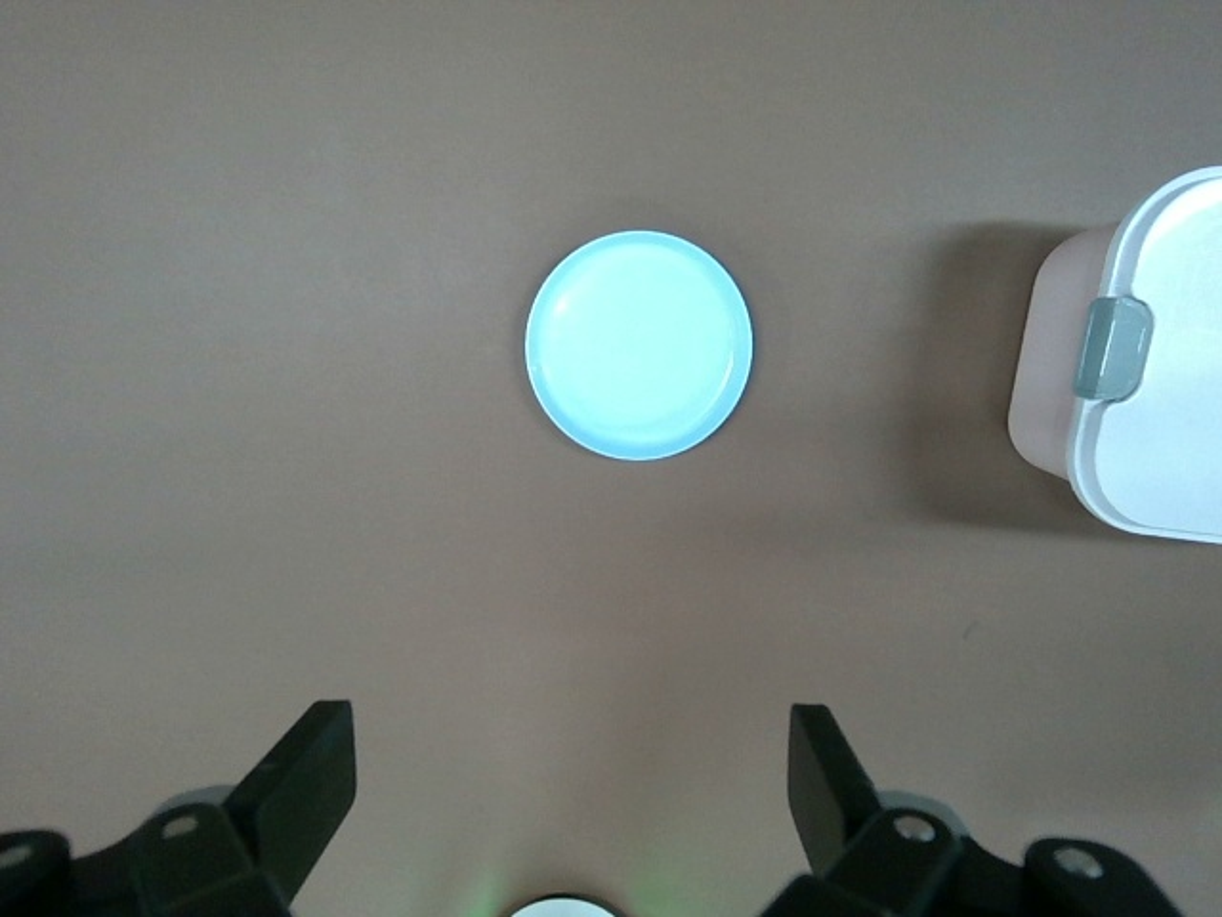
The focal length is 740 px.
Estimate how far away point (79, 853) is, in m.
0.704
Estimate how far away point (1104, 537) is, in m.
0.652
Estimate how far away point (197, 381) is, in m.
0.623
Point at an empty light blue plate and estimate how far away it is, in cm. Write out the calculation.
Position in the image: (638, 348)
Edge pixels: (526, 346), (753, 346)
Apparent size = 753 − 526 = 227 px
Real size ≈ 18.5 cm
Depth = focal length × real size / apparent size = 740 × 18.5 / 227 = 60.3 cm
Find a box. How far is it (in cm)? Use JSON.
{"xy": [1146, 365], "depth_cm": 46.9}
